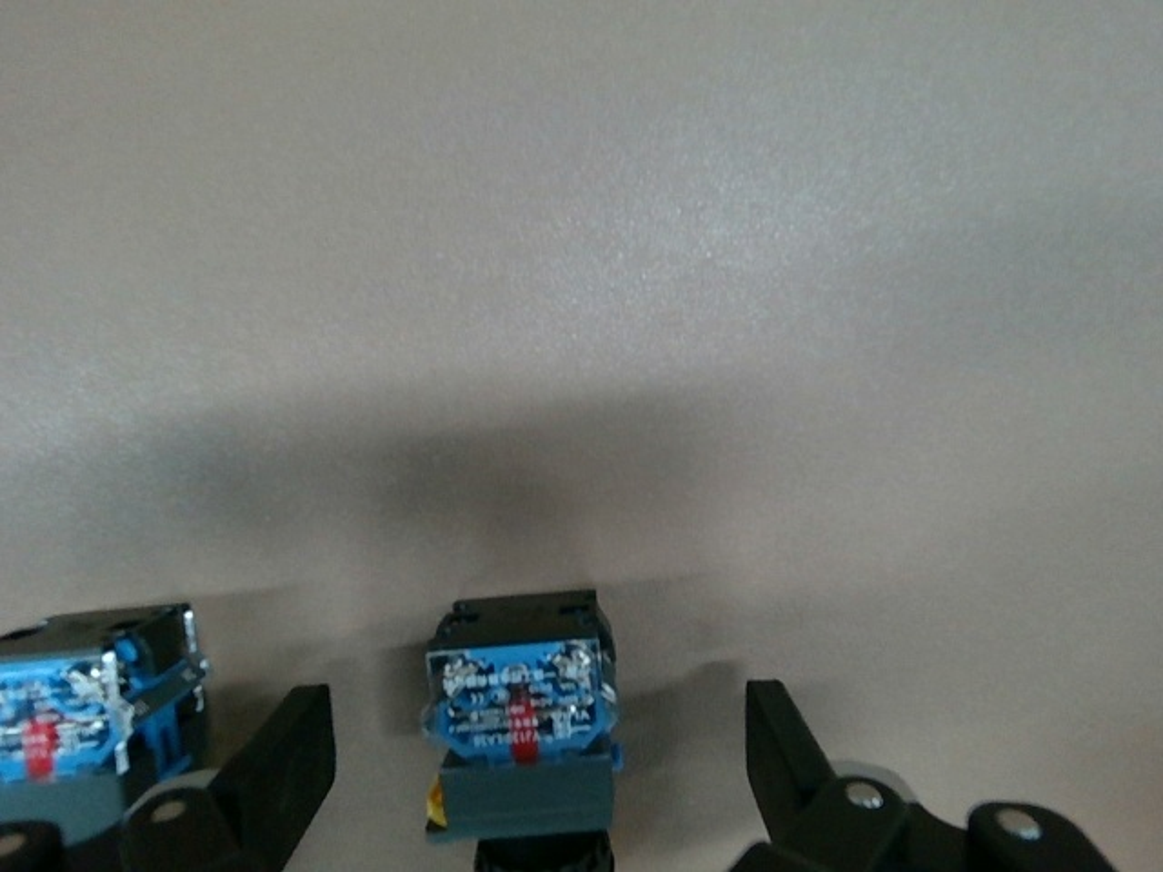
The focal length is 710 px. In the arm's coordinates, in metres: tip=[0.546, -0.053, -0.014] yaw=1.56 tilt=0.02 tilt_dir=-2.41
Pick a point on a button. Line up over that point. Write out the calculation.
Button: pixel (518, 711)
Spot straight below the gripper: (539, 694)
Error right in the image ≈ -0.001 m
Error up in the image ≈ 0.010 m, after correcting for the viewing angle (in raw pixels, the point is below the landing spot)
Image right, in the arm's axes = (cos(yaw), sin(yaw)) = (cos(1.56), sin(1.56)) = (0.011, 1.000)
Image up, in the arm's axes = (-sin(yaw), cos(yaw)) = (-1.000, 0.011)
Move = error right × image right + error up × image up = -0.001 × (0.011, 1.000) + 0.010 × (-1.000, 0.011) = (-0.010, -0.001) m
Goal = tip + move = (0.546, -0.053) + (-0.010, -0.001) = (0.536, -0.054) m
Length of the move = √((-0.010)² + (-0.001)²) = 0.010 m
Lined up before moving (within 0.02 m)? 0.010 < 0.02, so yes
